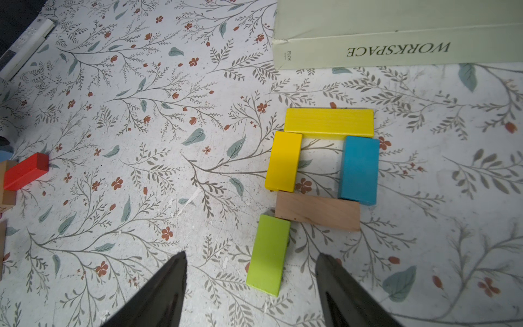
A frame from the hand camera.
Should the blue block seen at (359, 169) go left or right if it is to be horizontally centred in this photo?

left

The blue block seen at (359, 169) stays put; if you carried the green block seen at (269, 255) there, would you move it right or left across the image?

right

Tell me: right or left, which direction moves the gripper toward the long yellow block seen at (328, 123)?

right

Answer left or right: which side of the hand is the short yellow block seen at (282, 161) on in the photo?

right

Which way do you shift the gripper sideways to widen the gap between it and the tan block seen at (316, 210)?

left

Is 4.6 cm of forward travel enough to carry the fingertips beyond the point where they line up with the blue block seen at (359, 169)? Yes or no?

No

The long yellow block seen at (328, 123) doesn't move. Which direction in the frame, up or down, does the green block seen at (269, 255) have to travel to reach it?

up

